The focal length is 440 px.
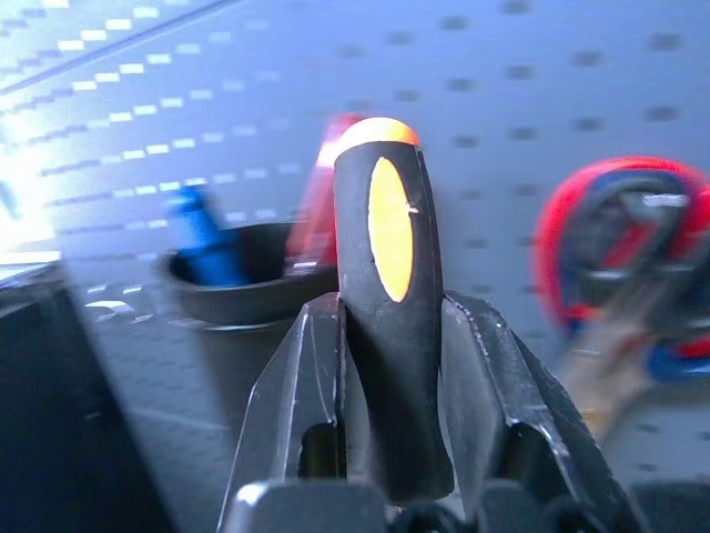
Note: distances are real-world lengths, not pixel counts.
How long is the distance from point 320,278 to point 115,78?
21.6 cm

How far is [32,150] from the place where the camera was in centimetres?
34.3

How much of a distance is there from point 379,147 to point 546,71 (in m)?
0.115

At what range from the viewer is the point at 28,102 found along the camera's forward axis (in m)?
0.321

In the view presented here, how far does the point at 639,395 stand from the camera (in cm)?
20.1

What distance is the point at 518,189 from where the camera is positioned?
0.632 ft

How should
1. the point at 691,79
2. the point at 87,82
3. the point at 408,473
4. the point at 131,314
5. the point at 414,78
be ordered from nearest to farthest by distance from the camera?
1. the point at 408,473
2. the point at 691,79
3. the point at 414,78
4. the point at 87,82
5. the point at 131,314

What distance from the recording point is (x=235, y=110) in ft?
0.808

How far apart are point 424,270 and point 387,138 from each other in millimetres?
31

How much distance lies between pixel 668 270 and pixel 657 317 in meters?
0.019

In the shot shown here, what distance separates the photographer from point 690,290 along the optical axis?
6.14 inches

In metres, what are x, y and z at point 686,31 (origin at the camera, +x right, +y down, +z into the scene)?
(0.115, -0.083, 0.150)

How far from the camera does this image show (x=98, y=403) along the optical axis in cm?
43.0

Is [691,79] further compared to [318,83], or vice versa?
[318,83]

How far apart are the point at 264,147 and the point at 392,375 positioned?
0.190 meters

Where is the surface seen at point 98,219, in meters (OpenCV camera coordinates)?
(-0.203, -0.040, 0.343)

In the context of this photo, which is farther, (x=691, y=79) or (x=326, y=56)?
(x=326, y=56)

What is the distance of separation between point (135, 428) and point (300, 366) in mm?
461

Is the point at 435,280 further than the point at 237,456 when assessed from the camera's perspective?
Yes

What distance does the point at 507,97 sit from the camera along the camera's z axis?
182 millimetres

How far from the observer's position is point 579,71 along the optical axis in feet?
0.551

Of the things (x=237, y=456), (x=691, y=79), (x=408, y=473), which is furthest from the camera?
(x=691, y=79)

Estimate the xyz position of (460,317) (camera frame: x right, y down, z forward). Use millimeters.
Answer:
(20, 9, 85)
